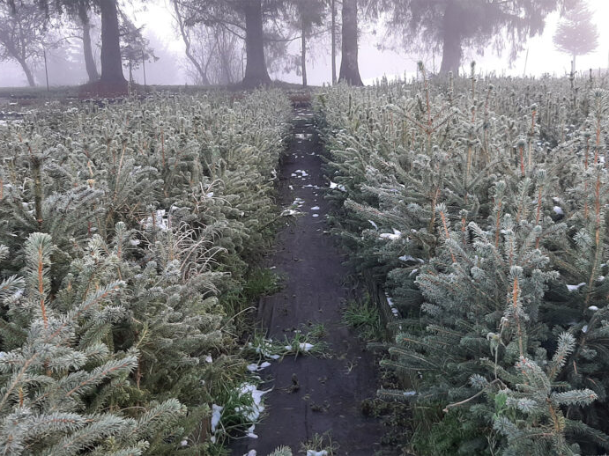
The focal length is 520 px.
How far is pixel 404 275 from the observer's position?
368 centimetres

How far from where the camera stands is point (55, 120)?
32.8ft

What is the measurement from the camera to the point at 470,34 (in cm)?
3331

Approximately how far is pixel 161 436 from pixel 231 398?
174 cm

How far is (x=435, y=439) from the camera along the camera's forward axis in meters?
2.95

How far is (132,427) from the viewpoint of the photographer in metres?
1.87

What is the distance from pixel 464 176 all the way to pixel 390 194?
586 millimetres

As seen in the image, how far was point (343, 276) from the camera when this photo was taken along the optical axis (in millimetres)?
6167

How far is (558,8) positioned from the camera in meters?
32.3

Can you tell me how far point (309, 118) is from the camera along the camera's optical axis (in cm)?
1809

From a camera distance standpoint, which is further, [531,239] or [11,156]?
[11,156]

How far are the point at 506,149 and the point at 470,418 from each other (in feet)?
9.32

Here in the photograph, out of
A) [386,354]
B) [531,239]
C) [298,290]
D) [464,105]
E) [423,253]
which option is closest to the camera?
[531,239]

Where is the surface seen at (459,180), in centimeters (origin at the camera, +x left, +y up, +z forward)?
(-116, 35, 388)

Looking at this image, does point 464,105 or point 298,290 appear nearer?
point 298,290

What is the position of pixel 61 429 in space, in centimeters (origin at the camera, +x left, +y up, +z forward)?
(75, -62, 162)

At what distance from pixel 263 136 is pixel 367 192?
14.6 ft

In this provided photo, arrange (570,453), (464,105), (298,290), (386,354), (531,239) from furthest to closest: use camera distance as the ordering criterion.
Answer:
1. (464,105)
2. (298,290)
3. (386,354)
4. (531,239)
5. (570,453)

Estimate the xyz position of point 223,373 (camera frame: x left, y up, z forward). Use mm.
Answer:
(610, -1099, 3952)

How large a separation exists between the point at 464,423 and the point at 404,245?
1421 mm

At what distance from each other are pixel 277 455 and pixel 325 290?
411 centimetres

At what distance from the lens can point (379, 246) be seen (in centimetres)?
424

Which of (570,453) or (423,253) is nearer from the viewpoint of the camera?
(570,453)
